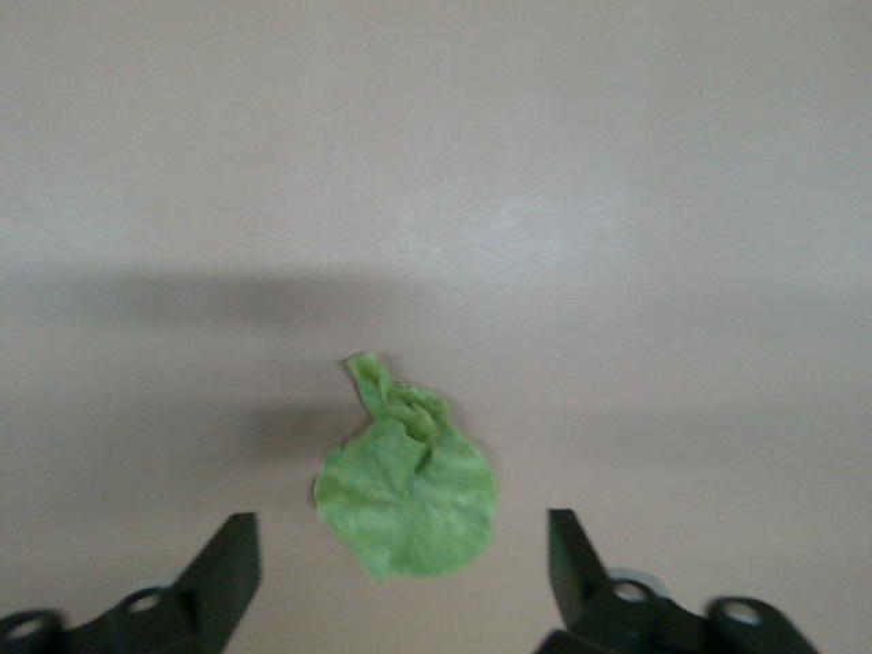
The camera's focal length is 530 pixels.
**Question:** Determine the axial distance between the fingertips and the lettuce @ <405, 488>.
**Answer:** about 0.149 metres

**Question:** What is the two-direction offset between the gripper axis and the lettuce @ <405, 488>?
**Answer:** left by 0.008 metres, then down by 0.054 metres

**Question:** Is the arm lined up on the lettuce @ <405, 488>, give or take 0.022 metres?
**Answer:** no

